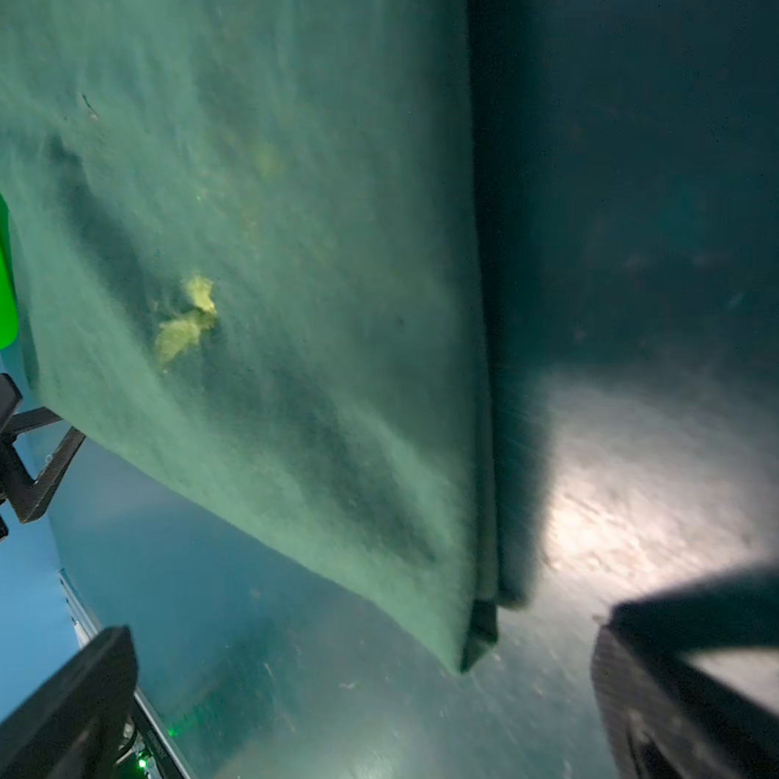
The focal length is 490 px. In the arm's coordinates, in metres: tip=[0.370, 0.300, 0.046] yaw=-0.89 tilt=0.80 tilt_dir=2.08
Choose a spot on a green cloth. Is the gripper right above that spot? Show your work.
Green cloth: pixel (228, 117)
Spot straight below the gripper: (430, 585)
Offset right in the image: about -0.052 m
Offset up in the image: about 0.092 m
Image right, in the arm's axes = (cos(yaw), sin(yaw)) = (cos(-0.89), sin(-0.89)) = (0.629, -0.777)
Image up, in the arm's axes = (-sin(yaw), cos(yaw)) = (0.777, 0.629)
Move = offset right * image right + offset up * image up = -0.052 * (0.629, -0.777) + 0.092 * (0.777, 0.629) = (0.039, 0.098) m
New position = tip + move = (0.370, 0.300) + (0.039, 0.098) = (0.409, 0.398) m
Length of the move = sqrt(0.039^2 + 0.098^2) = 0.105 m
Lined up (within 0.02 m)? 0.105 >= 0.02, so no
